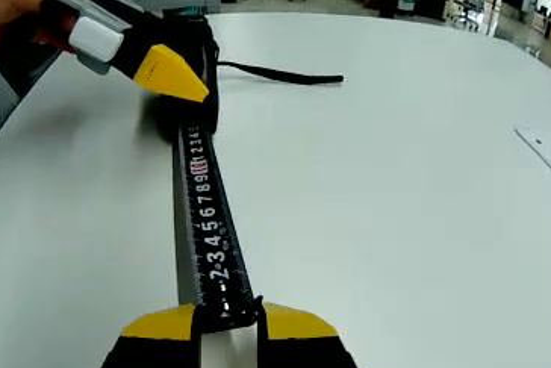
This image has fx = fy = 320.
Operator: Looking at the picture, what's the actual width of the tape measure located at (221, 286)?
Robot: Approximately 2.3 cm
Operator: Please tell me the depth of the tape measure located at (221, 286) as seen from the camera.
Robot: Approximately 12.1 cm
